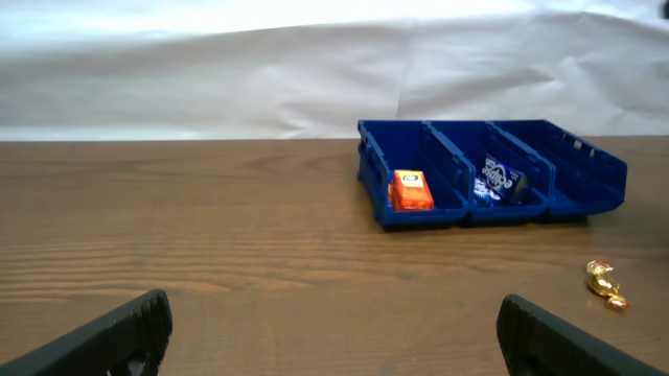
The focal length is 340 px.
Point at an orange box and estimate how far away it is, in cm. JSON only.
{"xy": [410, 194], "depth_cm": 38.9}
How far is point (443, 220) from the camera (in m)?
0.398
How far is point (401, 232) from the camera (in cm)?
40.6
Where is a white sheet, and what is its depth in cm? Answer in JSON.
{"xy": [123, 69], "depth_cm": 52.2}
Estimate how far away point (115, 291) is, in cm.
31.3
